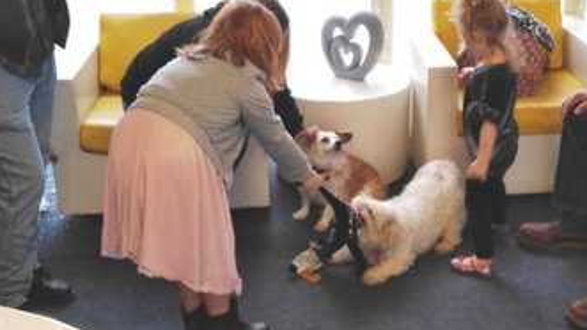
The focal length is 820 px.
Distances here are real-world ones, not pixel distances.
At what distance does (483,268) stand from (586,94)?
710 millimetres

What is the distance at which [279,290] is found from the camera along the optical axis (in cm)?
277

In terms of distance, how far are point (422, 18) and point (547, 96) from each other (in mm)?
860

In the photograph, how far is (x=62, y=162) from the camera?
3149 mm

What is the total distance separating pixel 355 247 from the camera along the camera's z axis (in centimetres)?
276

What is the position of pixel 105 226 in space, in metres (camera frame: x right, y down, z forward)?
(-0.52, 0.17, 2.32)

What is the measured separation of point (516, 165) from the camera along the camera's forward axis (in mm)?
3291

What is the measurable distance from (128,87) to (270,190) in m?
0.91

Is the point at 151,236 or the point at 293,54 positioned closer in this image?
the point at 151,236

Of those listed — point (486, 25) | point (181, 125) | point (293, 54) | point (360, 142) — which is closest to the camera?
point (181, 125)

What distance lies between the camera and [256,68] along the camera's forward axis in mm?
2221

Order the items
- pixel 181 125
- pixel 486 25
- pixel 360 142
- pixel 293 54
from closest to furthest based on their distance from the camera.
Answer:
pixel 181 125, pixel 486 25, pixel 360 142, pixel 293 54

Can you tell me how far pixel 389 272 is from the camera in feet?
9.14

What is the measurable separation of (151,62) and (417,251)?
1122mm

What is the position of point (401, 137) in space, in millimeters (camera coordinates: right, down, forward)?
(457, -116, 3435)

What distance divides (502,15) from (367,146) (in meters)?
0.88

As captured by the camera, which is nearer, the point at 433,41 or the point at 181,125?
the point at 181,125

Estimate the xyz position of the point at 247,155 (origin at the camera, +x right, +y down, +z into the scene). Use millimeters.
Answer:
(-176, -37, 3190)

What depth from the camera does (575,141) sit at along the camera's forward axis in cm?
284

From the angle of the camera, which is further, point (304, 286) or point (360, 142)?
point (360, 142)

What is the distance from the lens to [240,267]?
115 inches

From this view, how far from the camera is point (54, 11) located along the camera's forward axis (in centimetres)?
250

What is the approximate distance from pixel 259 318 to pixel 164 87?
0.84m
